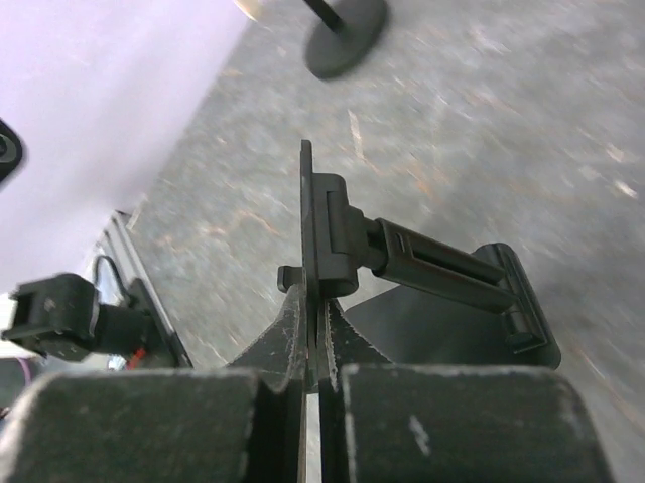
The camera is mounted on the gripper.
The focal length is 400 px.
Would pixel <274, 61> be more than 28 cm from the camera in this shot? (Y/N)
Y

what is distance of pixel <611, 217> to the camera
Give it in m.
approx. 0.236 m

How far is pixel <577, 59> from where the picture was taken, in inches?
approx. 10.9 in

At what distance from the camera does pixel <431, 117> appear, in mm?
approx. 345 mm

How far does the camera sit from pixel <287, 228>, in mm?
approx. 420 mm

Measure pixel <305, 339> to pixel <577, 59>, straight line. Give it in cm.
approx. 30.3 cm

